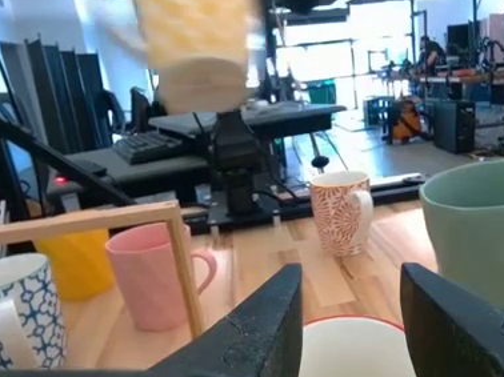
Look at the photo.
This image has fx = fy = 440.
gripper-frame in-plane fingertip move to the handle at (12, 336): Left by 27 cm; down by 18 cm.
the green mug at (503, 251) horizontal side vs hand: Right.
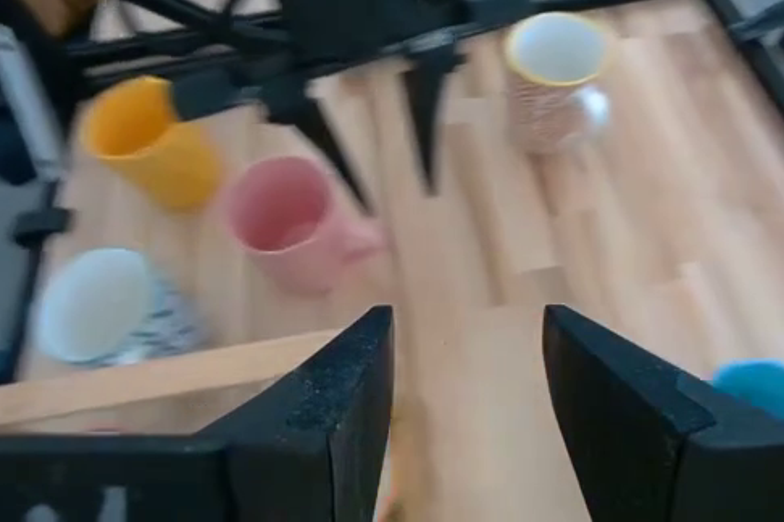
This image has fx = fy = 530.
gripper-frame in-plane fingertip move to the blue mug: Right by 19 cm; down by 14 cm.
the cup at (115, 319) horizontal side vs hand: Left.
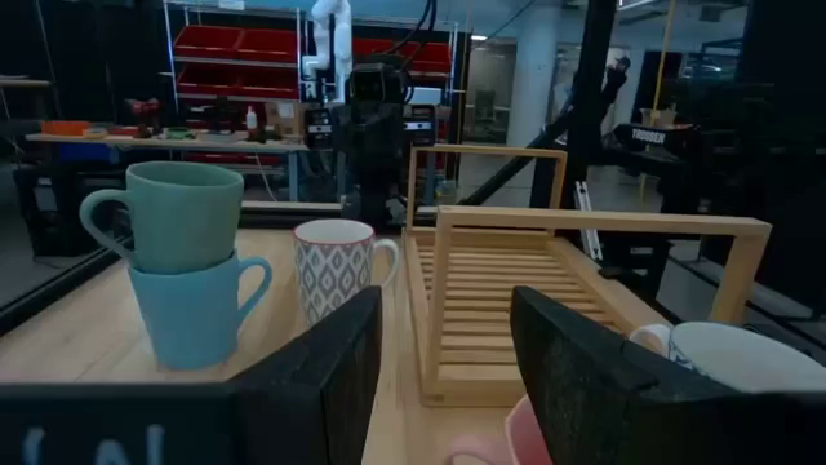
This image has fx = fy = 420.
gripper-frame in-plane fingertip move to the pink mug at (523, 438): Right by 5 cm; down by 13 cm.
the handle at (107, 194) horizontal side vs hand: Left.
